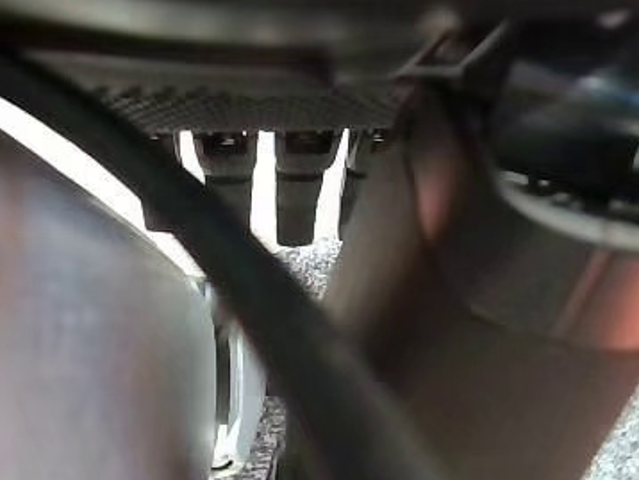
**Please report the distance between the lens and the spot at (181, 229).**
about 6.0 cm

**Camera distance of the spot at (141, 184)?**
about 6.1 cm

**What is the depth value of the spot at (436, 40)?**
about 6.4 cm

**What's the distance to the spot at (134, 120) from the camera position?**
about 7.6 cm

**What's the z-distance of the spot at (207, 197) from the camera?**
about 6.1 cm

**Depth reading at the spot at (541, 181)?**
about 6.3 cm

